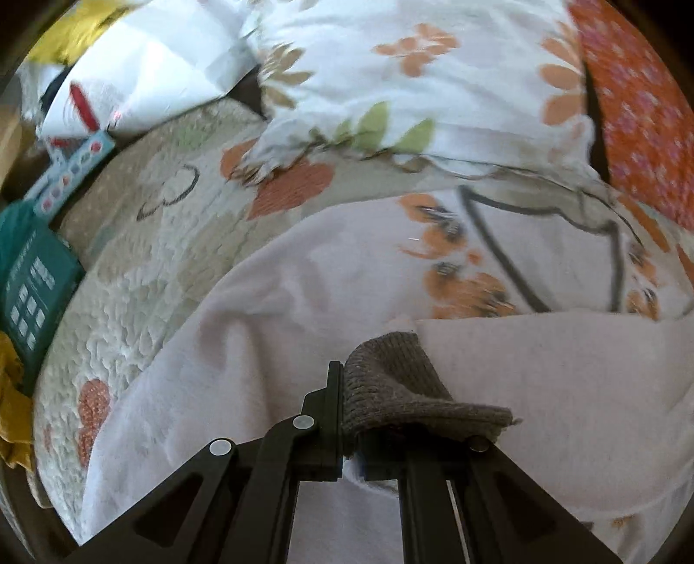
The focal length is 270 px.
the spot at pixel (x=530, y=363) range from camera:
12.7 cm.
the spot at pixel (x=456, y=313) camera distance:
15.7 cm.
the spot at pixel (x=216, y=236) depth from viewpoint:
23.0 cm.
